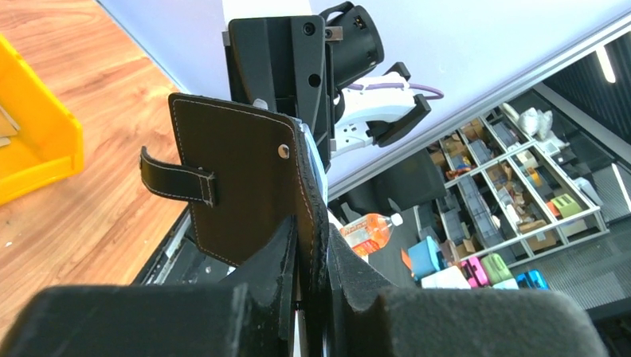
I'd like the distance from the camera to the holder at (242, 184).
(a) 31.2 centimetres
(b) 16.6 centimetres
Answer: b
The spot at (302, 233) and the spot at (558, 311): which of them is farther from the lens?
(a) the spot at (302, 233)
(b) the spot at (558, 311)
Answer: a
Estimate how far from the lens the spot at (522, 161) is.
(a) 1856.3 centimetres
(b) 1183.1 centimetres
(c) 480.6 centimetres
(d) 754.1 centimetres
Answer: c
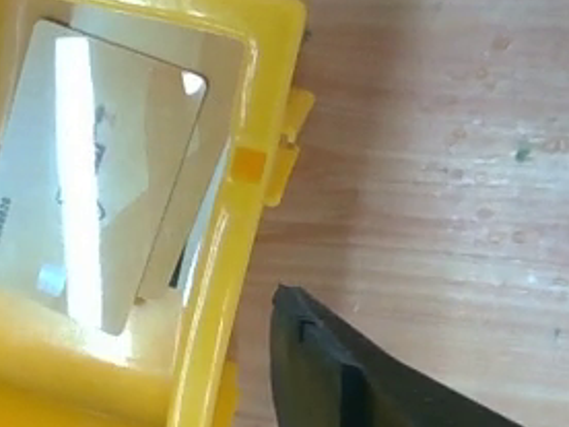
I'd like the distance from the camera to the spot at (219, 234).
(a) 10.0 centimetres
(b) 19.3 centimetres
Answer: b
The spot at (244, 126) and the spot at (485, 291): which of them is farther from the lens?
(a) the spot at (485, 291)
(b) the spot at (244, 126)
Answer: a
Estimate how far from the lens the spot at (318, 289) is.
(a) 14.2 centimetres
(b) 27.6 centimetres
Answer: b
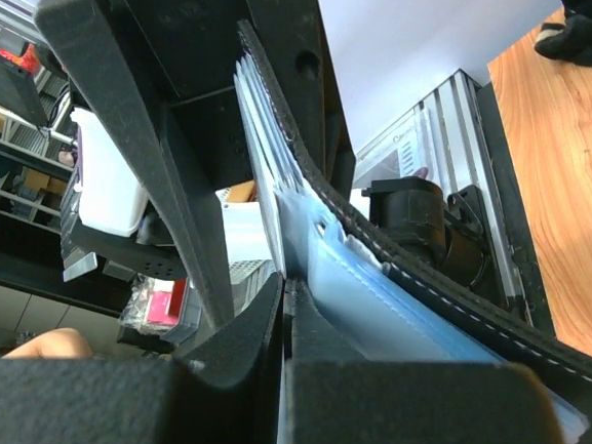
I'd like the distance from the camera to the holder at (449, 300).
(a) 16.0 centimetres
(b) 10.0 centimetres
Answer: b
The spot at (173, 301) and the spot at (527, 250): which of them is farther from the lens?
(a) the spot at (173, 301)
(b) the spot at (527, 250)
Answer: a
Estimate how far from the lens the spot at (186, 200) is.
(a) 4.3 centimetres
(b) 15.0 centimetres
(c) 28.1 centimetres
(d) 8.0 centimetres
Answer: b
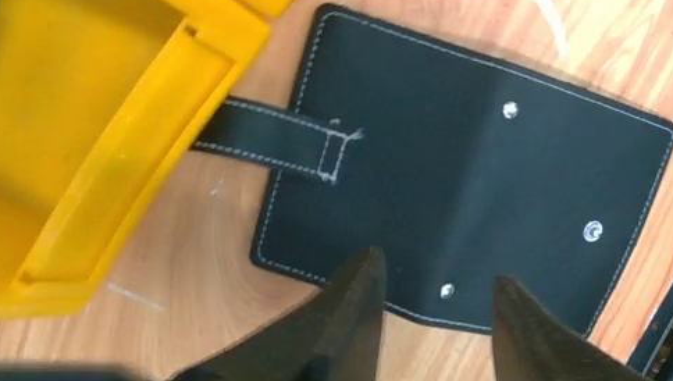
I'd like the distance from the camera to the spot at (214, 109).
(a) 20.2 centimetres
(b) 9.8 centimetres
(c) 4.7 centimetres
Answer: a
The spot at (515, 341) and the spot at (344, 287): which of them is farther from the lens?
(a) the spot at (515, 341)
(b) the spot at (344, 287)
Answer: b
Estimate how far from the lens the spot at (124, 185) is.
(a) 20.1 centimetres
(b) 7.5 centimetres
(c) 12.3 centimetres
Answer: a
